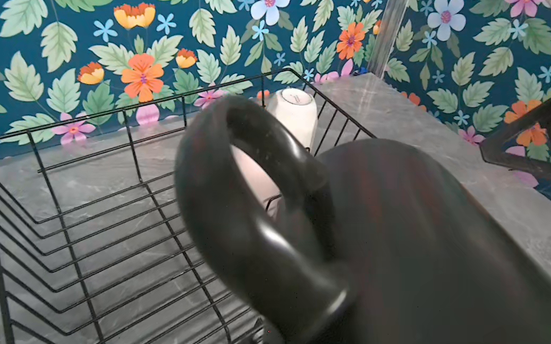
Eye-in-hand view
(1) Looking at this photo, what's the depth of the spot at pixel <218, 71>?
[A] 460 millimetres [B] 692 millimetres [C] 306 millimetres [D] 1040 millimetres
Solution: [B] 692 millimetres
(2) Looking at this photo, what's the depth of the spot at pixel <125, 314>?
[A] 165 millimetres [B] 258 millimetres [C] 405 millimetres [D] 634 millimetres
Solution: [C] 405 millimetres
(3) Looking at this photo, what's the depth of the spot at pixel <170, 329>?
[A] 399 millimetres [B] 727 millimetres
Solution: [A] 399 millimetres
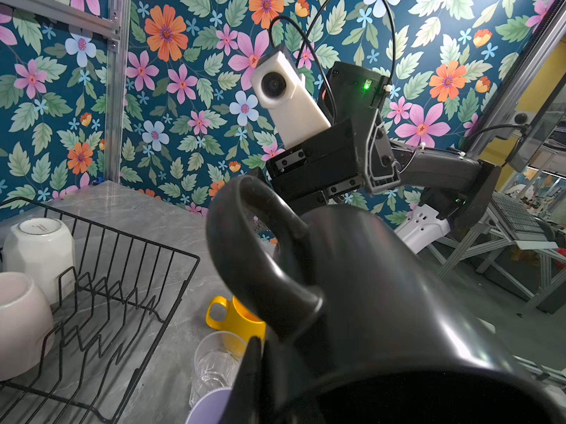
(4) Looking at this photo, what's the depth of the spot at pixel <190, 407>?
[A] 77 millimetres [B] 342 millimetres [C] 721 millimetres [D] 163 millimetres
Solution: [B] 342 millimetres
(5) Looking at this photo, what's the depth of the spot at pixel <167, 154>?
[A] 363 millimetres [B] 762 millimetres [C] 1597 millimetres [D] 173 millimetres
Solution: [B] 762 millimetres
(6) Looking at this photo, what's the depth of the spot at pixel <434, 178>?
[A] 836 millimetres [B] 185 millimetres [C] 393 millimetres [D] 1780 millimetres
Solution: [C] 393 millimetres
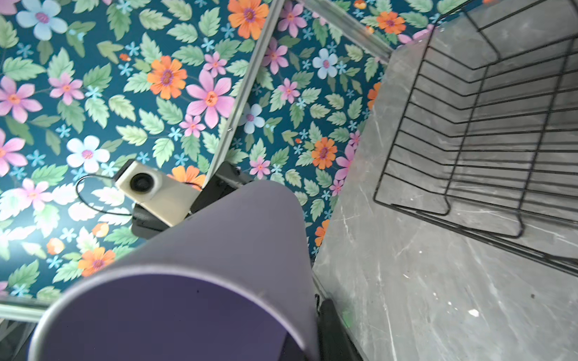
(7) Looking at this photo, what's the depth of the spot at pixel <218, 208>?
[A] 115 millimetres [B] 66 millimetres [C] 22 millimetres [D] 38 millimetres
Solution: [A] 115 millimetres
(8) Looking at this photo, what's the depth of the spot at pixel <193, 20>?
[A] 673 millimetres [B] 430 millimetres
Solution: [A] 673 millimetres
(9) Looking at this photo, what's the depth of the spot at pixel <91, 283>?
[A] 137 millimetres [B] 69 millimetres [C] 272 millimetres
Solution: [B] 69 millimetres
